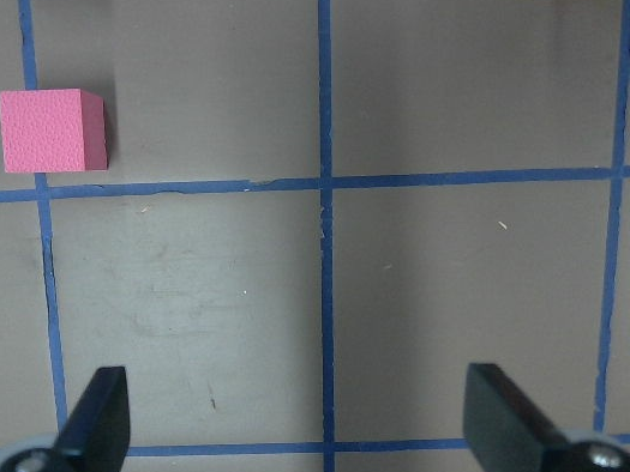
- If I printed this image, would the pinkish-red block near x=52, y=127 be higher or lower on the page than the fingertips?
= higher
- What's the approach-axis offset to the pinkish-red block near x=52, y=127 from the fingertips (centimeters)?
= 27
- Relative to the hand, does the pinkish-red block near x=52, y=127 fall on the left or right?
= left
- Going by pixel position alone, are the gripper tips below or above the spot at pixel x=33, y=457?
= above
